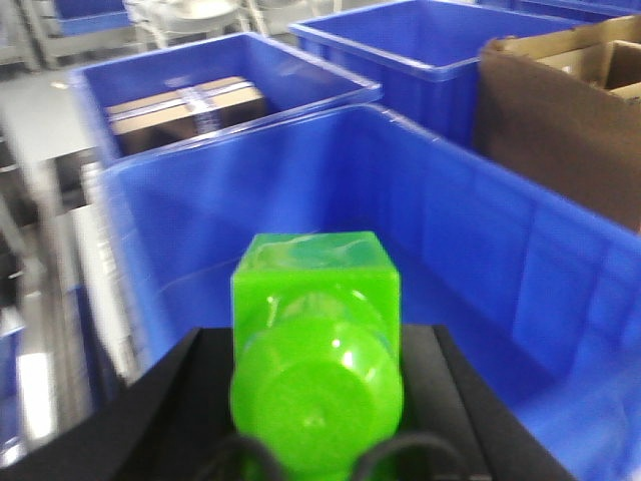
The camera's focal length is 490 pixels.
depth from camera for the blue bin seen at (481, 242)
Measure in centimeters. 47.3 centimeters
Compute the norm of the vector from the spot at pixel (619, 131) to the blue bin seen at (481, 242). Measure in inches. 7.4 inches
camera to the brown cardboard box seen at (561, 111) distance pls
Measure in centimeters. 56.8 centimeters
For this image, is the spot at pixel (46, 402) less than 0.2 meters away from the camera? no
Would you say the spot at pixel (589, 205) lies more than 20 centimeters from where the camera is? yes
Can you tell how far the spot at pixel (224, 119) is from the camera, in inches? 35.1 inches
